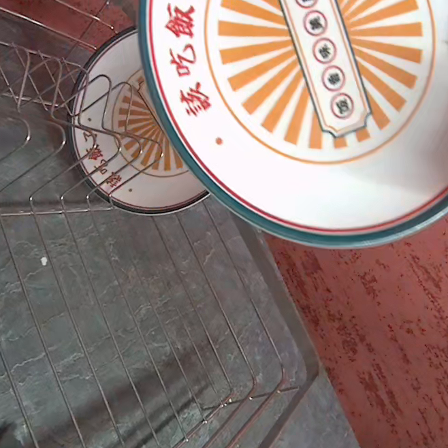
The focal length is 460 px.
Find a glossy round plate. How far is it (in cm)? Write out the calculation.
Position in the image: (132, 163)
Opposite edges: (91, 60), (158, 214)
Apparent size = sqrt((158 - 91)**2 + (214 - 60)**2) = 168 px
True size ~ 16.1 cm
Depth = focal length * true size / apparent size = 460 * 16.1 / 168 = 44.1 cm
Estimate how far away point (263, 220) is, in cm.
21.2
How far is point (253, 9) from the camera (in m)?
0.22
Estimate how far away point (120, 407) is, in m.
0.35
